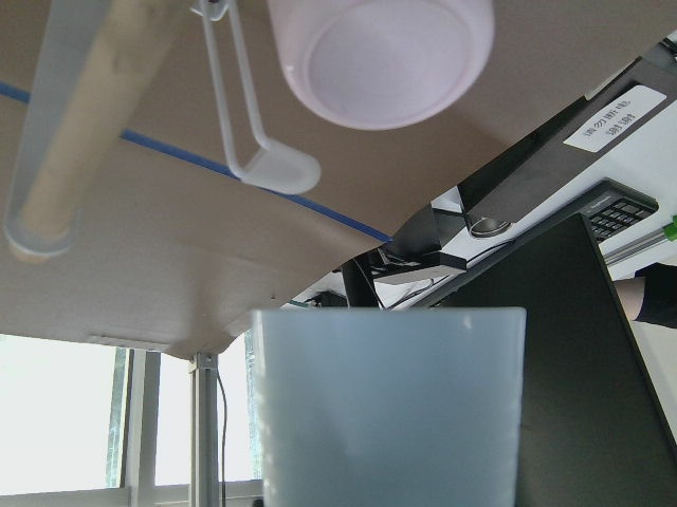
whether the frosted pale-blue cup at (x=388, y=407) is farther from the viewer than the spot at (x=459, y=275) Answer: no
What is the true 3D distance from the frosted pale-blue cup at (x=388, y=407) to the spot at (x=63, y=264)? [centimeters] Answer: approximately 46.5 centimeters
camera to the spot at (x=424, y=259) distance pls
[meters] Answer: approximately 0.685 meters
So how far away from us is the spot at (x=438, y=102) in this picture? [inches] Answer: approximately 5.7 inches
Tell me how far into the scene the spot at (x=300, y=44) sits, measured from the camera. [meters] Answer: approximately 0.124 meters
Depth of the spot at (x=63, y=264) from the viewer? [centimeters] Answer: approximately 47.6 centimeters
